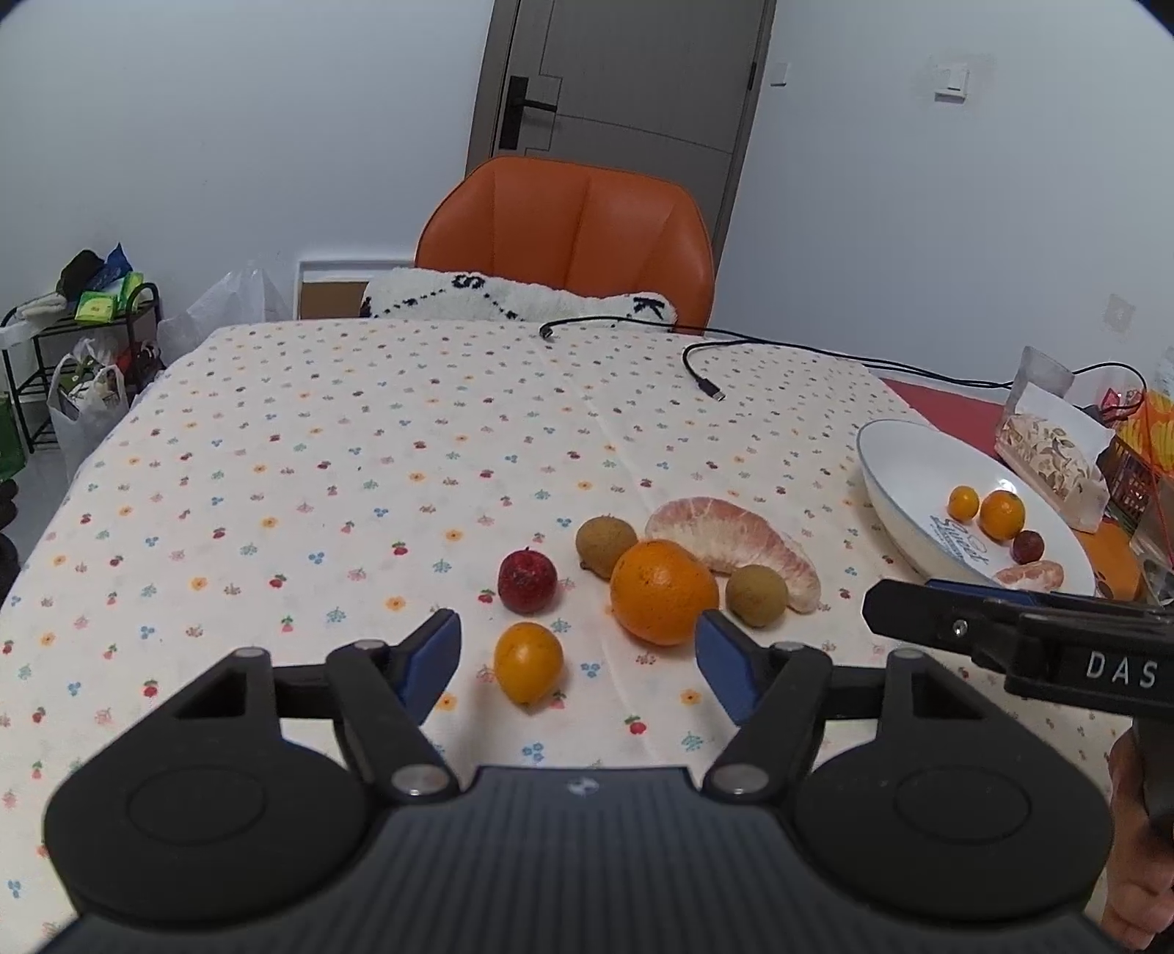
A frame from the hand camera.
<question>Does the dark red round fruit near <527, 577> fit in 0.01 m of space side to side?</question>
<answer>Nope.</answer>
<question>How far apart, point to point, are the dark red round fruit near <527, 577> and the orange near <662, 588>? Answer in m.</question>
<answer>0.052 m.</answer>
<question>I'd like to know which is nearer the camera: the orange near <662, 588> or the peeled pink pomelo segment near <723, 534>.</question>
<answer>The orange.</answer>
